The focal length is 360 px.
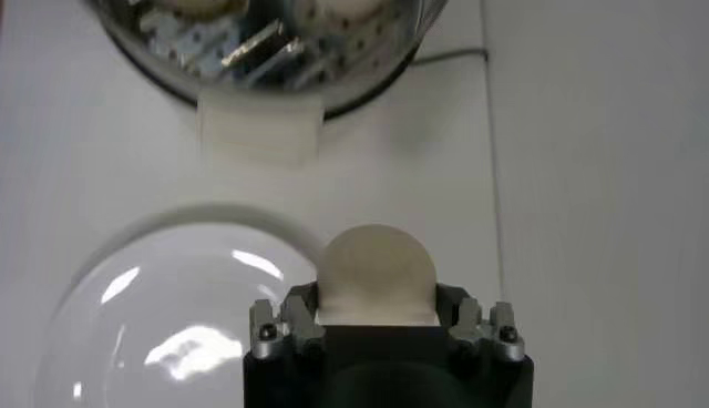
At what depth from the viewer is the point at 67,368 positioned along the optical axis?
36.5 centimetres

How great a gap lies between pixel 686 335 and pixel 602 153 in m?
0.160

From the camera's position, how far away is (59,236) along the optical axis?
0.389m

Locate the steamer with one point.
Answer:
(266, 50)

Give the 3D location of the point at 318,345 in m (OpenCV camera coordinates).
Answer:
(-0.016, 0.056, 0.146)

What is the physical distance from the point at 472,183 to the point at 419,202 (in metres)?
0.082

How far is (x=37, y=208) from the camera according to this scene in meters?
0.388

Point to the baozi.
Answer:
(377,269)

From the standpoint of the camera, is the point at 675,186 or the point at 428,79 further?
the point at 428,79

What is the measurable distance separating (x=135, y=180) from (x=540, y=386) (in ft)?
1.701

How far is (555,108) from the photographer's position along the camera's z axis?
392 mm

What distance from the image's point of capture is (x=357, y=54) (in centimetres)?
32.7

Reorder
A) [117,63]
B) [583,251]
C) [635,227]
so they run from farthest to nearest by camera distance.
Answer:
[117,63] → [583,251] → [635,227]

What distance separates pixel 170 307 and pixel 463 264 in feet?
1.171

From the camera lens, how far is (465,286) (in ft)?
1.555

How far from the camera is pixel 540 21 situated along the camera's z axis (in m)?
0.418

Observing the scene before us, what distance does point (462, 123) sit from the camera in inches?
19.65

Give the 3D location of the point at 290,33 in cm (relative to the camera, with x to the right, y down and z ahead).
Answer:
(-5.9, -15.0, 31.6)

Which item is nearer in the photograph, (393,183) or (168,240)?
(168,240)
